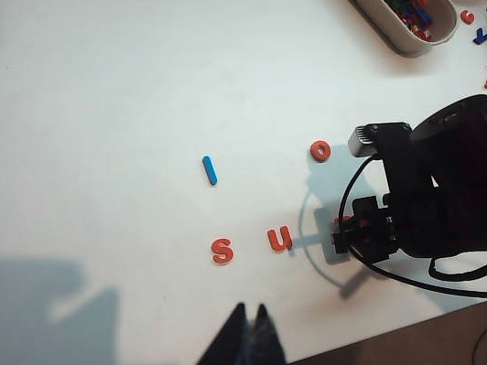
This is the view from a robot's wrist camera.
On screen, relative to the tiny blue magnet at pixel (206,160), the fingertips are lower.
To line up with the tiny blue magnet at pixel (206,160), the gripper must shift left.
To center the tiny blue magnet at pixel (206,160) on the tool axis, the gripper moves 3 in left and 6 in down.
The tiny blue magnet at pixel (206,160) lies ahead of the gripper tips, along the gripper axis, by 12 in.
